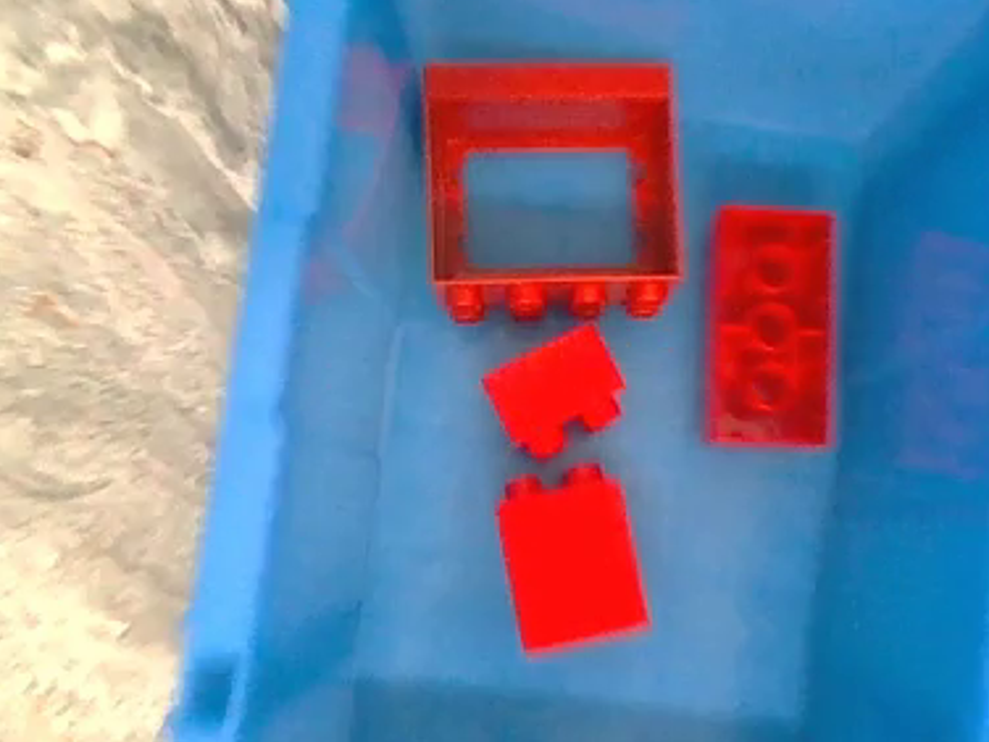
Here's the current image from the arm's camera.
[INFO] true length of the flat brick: 6.4cm
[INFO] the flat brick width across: 3.3cm
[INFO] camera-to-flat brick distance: 28.0cm
